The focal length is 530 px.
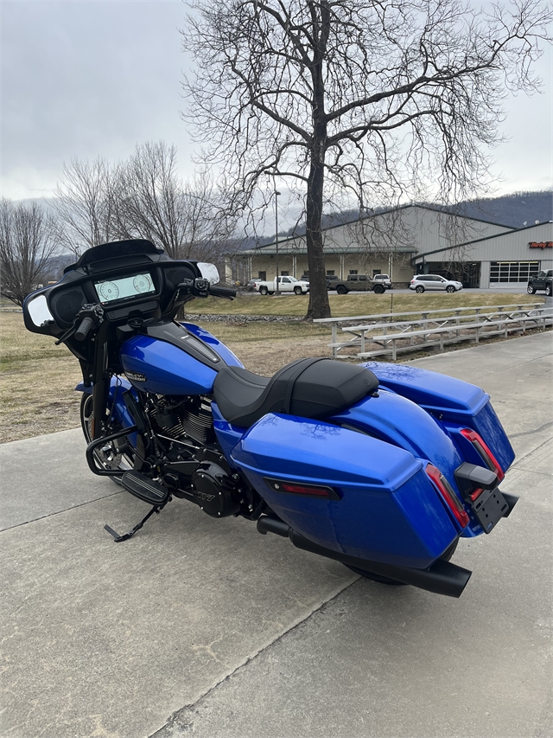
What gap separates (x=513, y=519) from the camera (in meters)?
3.27

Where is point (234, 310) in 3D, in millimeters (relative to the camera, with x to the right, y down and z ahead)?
(-2517, -3529, 31562)

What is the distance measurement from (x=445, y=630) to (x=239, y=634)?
88 cm

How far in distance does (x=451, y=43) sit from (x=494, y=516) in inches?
679

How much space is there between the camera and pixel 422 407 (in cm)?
236

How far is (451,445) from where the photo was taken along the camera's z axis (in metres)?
2.07

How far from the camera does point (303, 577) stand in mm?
2643

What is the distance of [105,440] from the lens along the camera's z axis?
3.06m

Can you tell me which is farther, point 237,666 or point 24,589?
point 24,589

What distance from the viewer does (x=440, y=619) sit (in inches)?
91.4

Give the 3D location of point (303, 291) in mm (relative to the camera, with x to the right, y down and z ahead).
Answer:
(2073, -5924, 40031)

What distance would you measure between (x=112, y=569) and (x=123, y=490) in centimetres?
107

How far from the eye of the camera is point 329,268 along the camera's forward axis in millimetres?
58219

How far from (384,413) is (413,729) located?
1058 millimetres

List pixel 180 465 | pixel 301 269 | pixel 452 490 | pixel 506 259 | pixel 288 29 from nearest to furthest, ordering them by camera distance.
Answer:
pixel 452 490
pixel 180 465
pixel 288 29
pixel 506 259
pixel 301 269

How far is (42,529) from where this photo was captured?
3.17 metres

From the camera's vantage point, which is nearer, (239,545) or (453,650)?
(453,650)

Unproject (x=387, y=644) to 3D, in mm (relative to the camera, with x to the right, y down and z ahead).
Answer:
(456, 1129, 2160)

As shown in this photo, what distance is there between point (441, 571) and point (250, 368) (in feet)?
24.0

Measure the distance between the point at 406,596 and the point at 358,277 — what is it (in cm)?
3970

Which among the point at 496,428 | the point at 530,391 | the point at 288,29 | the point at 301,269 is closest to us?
the point at 496,428

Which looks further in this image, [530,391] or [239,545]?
[530,391]

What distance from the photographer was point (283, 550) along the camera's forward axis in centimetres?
291
